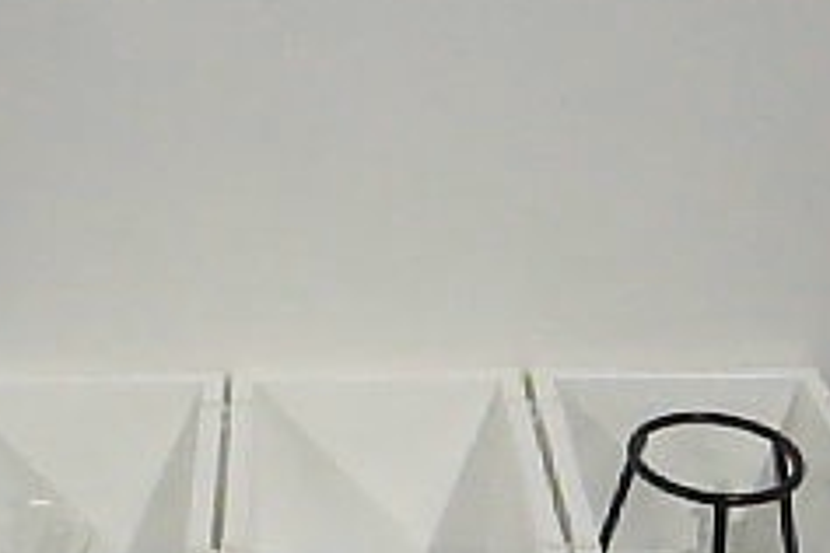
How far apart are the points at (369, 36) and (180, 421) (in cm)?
22.6
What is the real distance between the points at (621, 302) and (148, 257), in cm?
24.7
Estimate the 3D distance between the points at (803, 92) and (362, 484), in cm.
30.5
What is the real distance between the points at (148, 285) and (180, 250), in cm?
2.6
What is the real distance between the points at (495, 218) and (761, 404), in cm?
17.4
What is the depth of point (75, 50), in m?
0.840
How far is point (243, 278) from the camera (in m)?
0.897
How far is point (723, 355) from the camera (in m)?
0.914
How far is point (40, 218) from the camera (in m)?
0.873
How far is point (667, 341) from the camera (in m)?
0.910
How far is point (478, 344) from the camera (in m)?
0.909
